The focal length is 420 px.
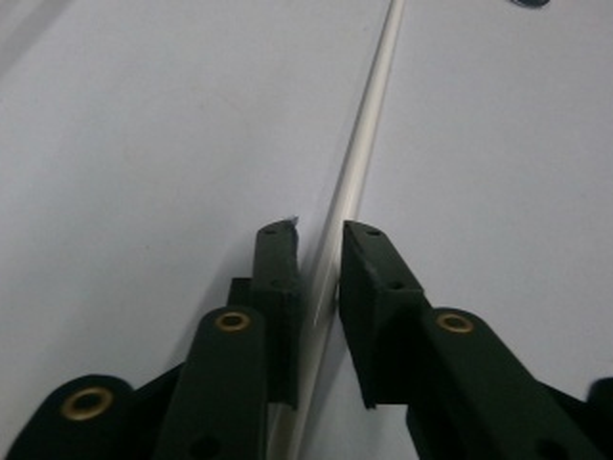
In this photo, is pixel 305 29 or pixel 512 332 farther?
pixel 305 29

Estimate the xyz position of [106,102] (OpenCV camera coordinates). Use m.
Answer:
(-0.066, -0.042, 0.132)

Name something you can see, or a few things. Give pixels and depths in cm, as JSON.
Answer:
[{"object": "thin straw-like stick", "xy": [359, 163], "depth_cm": 13.5}]

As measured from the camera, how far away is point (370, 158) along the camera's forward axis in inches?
5.37

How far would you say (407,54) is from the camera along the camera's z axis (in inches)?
6.25

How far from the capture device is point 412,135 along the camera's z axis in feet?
0.47

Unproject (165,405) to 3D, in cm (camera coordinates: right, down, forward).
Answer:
(-2.2, 2.7, 6.2)

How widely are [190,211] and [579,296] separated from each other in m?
0.12

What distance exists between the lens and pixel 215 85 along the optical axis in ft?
0.46

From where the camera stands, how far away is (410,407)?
0.08m

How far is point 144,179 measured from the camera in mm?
122

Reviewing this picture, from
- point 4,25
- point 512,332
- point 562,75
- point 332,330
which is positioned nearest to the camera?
point 332,330

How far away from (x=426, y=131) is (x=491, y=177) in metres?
0.03

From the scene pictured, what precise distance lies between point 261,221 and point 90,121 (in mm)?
64

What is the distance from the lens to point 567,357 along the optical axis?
0.12 meters

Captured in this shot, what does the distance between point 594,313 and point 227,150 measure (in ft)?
0.39

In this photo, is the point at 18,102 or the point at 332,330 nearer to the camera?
the point at 332,330

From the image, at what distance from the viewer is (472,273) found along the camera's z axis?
124mm
